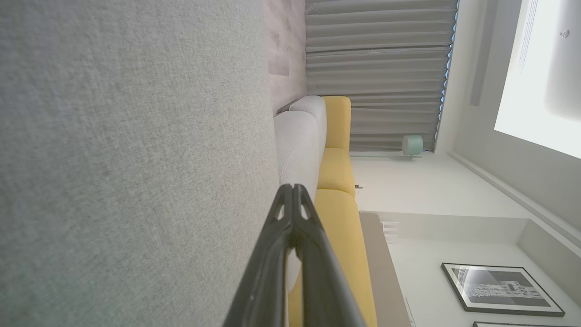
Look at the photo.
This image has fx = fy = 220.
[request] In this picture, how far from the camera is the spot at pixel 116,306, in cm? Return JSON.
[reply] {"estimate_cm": 11.4}
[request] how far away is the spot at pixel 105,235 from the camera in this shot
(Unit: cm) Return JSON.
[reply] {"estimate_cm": 10.9}
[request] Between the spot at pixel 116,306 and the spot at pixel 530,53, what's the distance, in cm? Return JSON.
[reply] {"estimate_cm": 353.9}
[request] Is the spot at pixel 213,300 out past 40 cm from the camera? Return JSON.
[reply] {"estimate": false}
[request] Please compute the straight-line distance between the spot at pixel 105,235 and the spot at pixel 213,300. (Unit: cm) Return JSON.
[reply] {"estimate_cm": 12.2}
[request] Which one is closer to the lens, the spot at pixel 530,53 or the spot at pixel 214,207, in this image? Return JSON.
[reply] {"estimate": "spot at pixel 214,207"}
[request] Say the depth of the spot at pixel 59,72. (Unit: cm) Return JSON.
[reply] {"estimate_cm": 8.7}
